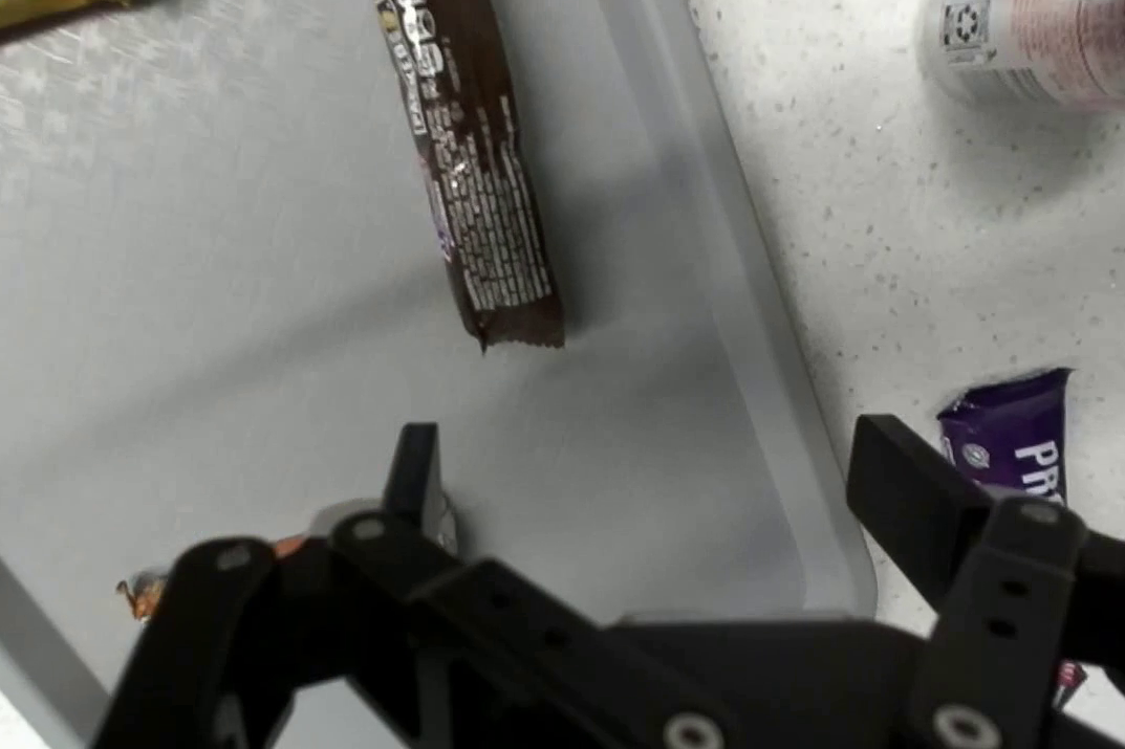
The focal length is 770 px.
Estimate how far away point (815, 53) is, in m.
0.24
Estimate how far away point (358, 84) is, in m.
0.23
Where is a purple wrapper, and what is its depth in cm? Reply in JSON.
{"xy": [1013, 438], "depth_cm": 27.1}
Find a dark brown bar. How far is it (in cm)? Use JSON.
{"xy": [496, 194], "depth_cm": 21.7}
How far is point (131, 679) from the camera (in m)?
0.08
